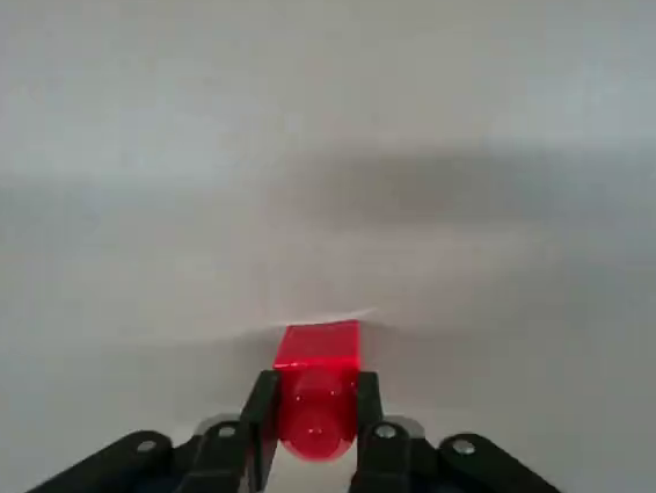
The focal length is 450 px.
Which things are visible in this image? A black two-fingered gripper, a red object, and a pale grey surface are visible.
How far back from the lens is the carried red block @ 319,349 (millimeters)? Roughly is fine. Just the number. 168
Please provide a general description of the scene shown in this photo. A black gripper reaches in from the bottom edge of the view and holds a glossy red object between its two fingers. Behind it is a plain, pale grey surface with soft, blurred shadows and lighter patches.
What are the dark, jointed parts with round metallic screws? The fingers of a gripper.
